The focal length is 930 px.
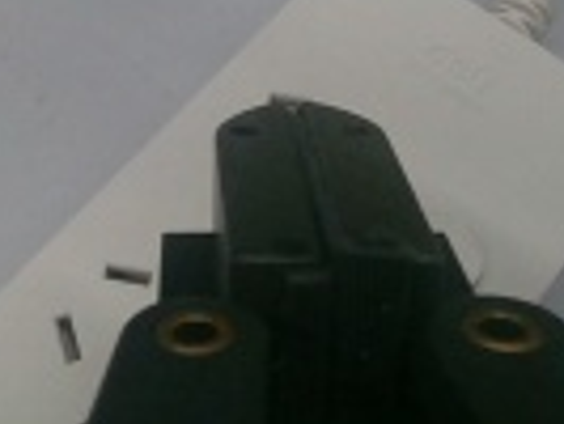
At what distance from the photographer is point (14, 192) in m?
0.185

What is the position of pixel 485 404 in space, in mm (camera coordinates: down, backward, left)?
(13, -66, -14)

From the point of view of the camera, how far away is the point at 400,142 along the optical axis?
0.160 m

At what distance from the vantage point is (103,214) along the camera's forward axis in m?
0.151

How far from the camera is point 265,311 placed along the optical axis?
0.077m

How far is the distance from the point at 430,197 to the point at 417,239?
78 millimetres

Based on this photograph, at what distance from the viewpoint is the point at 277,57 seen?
0.165 m

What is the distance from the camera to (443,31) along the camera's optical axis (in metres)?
0.169

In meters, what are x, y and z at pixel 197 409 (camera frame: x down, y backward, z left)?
(0.013, -0.064, 0.006)

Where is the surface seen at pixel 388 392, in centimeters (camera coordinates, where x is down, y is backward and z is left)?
(1.5, -7.9, -0.8)

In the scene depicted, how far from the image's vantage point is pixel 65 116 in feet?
0.631

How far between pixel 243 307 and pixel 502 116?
0.328ft

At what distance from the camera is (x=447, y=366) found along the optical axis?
0.229 ft

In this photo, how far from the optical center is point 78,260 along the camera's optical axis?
0.486ft

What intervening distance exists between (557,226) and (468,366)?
9.3 cm

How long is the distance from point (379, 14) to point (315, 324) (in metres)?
0.104
